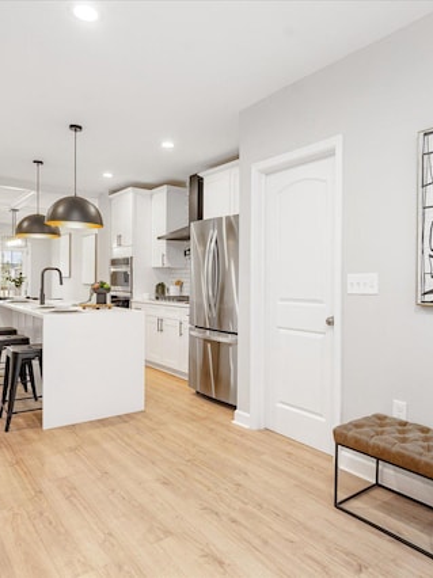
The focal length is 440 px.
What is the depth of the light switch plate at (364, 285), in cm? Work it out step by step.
Edge pixels: (346, 284), (378, 284)
Actual span ≈ 19.5 cm
Span in pixels = 378 - 346 = 32 px
Depth = focal length × actual span / span in pixels = 440 × 19.5 / 32 = 268.1 cm
